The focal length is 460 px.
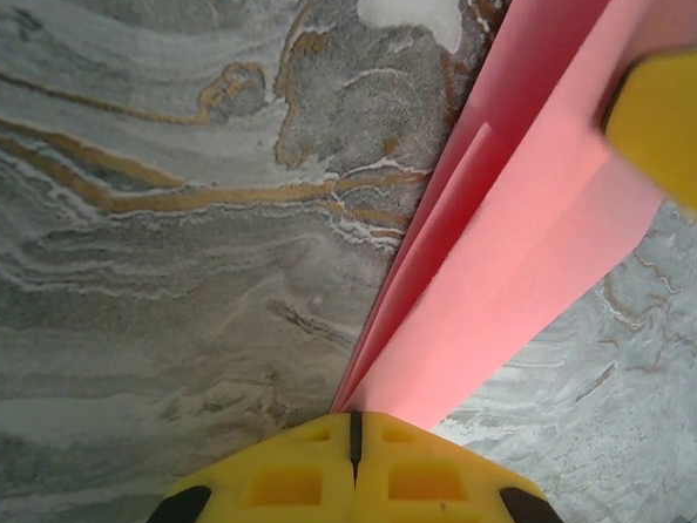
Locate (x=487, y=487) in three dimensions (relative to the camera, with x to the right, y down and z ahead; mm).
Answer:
(19, 31, 62)

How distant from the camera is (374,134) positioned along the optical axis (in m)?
0.074

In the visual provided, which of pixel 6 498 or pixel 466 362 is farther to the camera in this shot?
pixel 466 362

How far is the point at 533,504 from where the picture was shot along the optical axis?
0.058 meters

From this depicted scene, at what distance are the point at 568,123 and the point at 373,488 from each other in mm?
74

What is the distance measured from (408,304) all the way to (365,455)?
0.100ft

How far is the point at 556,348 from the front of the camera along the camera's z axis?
0.446 feet

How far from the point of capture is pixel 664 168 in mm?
73

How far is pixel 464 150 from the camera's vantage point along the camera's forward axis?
0.275ft

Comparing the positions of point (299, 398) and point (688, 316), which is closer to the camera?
point (299, 398)

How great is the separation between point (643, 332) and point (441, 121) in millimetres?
143

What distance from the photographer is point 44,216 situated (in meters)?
0.052

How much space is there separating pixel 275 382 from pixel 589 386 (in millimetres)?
129

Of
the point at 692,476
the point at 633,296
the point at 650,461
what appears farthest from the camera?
the point at 692,476

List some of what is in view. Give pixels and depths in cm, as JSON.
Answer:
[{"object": "folded layers", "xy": [518, 255], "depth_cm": 10.4}]

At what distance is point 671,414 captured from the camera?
23.8 centimetres

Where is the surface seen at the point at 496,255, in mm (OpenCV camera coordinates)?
(32, -1, 99)

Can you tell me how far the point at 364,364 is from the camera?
9.0cm
